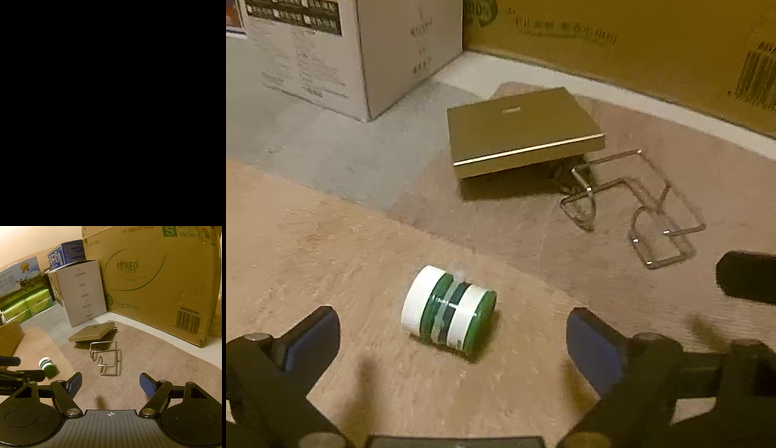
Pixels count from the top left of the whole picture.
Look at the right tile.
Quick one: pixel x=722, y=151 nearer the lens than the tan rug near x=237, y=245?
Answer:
No.
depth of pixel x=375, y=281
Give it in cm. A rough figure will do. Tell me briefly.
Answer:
22 centimetres.
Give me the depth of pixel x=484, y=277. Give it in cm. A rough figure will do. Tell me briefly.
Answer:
23 centimetres from the camera.
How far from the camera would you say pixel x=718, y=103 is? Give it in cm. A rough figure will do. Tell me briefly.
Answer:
Around 35 centimetres.
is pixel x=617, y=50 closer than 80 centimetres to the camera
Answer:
Yes.
